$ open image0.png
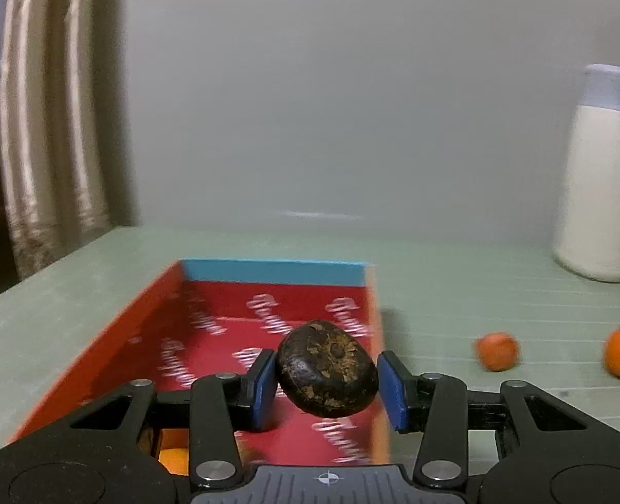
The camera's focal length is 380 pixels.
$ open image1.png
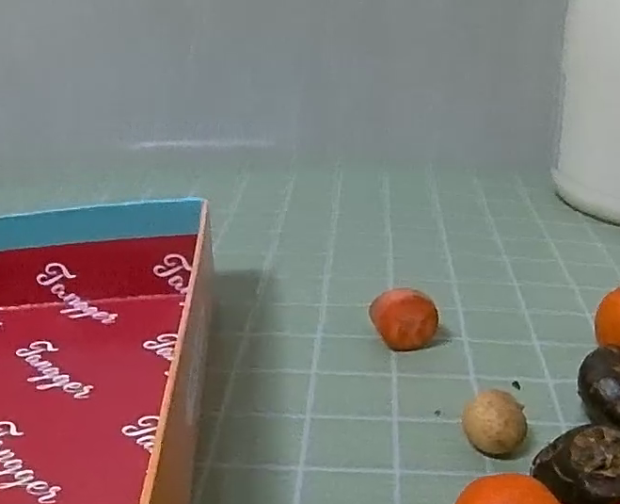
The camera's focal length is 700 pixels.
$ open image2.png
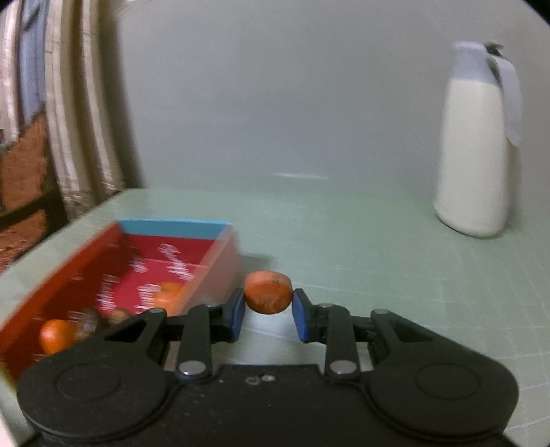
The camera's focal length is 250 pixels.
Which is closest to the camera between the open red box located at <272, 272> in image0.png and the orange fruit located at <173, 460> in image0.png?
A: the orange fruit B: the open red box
A
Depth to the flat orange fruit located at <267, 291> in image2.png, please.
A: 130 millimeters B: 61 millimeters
A
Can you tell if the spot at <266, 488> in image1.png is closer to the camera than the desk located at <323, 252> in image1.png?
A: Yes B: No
A
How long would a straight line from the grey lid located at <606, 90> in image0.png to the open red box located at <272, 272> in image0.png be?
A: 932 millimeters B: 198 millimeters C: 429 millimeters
C
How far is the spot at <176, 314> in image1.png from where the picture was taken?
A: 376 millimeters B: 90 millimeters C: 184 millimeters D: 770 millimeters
A
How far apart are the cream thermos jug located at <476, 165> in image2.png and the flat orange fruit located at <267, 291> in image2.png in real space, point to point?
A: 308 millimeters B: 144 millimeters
A
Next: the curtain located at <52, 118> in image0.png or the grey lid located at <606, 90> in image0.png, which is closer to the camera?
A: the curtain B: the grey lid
B
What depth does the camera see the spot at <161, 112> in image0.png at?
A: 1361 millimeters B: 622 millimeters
B
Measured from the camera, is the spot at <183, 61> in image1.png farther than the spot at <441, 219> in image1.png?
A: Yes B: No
A
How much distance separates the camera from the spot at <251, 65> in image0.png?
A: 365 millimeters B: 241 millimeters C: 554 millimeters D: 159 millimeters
C
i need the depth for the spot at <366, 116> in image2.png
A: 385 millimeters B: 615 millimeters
A
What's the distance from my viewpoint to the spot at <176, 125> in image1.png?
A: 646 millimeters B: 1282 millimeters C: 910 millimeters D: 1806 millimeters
A
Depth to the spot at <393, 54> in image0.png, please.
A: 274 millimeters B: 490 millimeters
B
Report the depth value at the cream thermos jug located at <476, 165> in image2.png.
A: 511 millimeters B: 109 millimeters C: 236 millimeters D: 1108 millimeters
C
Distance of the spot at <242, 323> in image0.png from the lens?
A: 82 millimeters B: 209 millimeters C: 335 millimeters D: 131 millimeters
C
